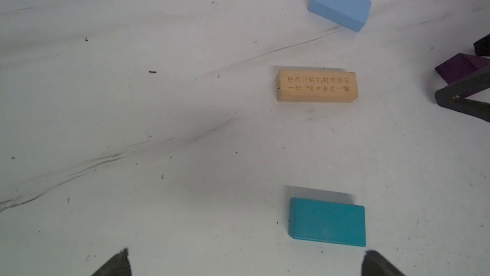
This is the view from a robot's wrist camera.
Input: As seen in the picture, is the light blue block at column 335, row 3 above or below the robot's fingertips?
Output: The light blue block at column 335, row 3 appears above the robot's fingertips in the picture.
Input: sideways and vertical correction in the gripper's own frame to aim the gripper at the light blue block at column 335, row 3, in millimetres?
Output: To line the gripper up with the light blue block at column 335, row 3 in its own frame, it should move 103 millimetres right and 86 millimetres up.
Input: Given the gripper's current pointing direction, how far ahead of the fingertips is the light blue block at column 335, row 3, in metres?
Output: Estimated 0.204 metres.
